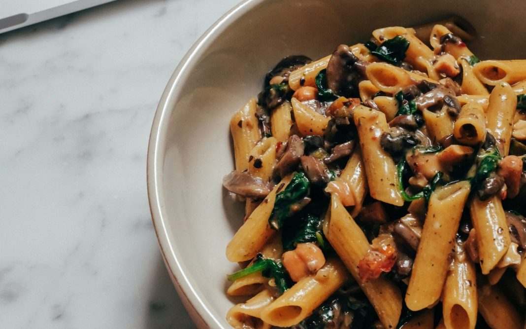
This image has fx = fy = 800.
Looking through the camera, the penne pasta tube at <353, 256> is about 26.4 cm away.
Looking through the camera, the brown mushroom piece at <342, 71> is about 31.1 cm away.
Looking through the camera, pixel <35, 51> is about 39.8 cm away.
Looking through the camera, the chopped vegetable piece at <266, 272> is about 27.9 cm away.
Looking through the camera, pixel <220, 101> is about 32.3 cm away.
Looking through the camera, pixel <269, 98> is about 32.2 cm away.
